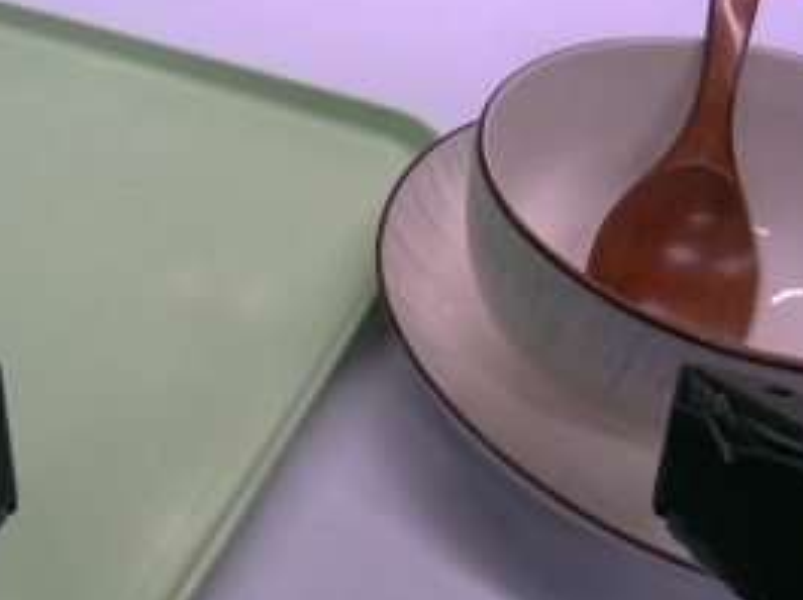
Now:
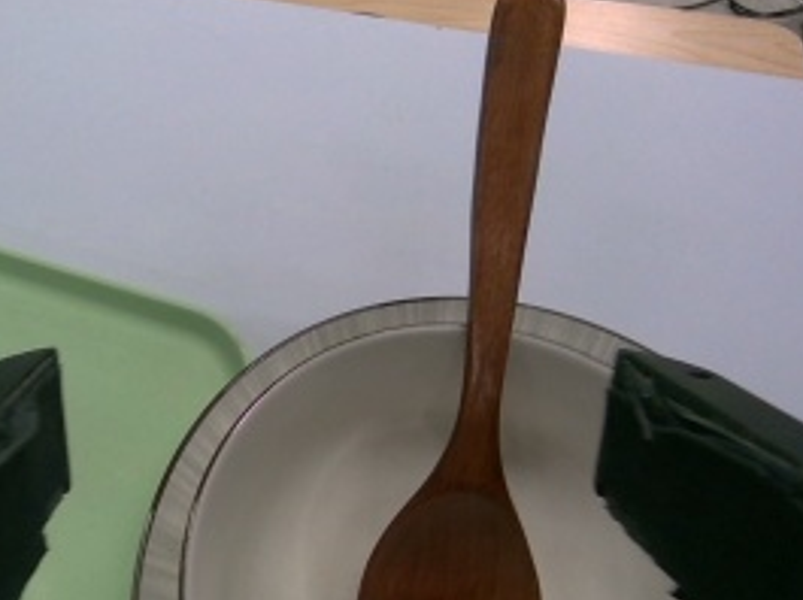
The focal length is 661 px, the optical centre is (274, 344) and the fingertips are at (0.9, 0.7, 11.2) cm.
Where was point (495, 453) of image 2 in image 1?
[733, 135]
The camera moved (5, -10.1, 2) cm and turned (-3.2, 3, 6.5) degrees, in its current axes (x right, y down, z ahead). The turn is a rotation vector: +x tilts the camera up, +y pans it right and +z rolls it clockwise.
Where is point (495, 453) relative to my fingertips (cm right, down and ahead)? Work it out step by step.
Same point in image 1: (733, 135)
Lens distortion: small
With the camera's turn undone = (733, 135) rotated by (3.2, -3, -6.5) degrees = (665, 53)
Shift in y = 53 - 453 = -400 px
Pixels from centre = 53 - 344 = -291 px
Depth = (focal length * move down - pixels from centre * move ahead) / shift = (661 * (-10.1) - (-291) * 2) / (-400) = (-6676.1 - (-582)) / (-400) = -6094.1 / (-400) = 15.2 cm
Right of the camera = (x - centre x) * depth / focal length = (495 - 274) * 15.2 / 661 = 5.1 cm
Down from the camera = (y - centre y) * depth / focal length = (453 - 344) * 15.2 / 661 = 2.5 cm
Offset = (right, down, depth) - fingertips = (5.1, 2.5, 15.2) - (0.9, 0.7, 11.2) = (4.2, 1.8, 4.0) cm
Would closing now pinch that exact spot? no
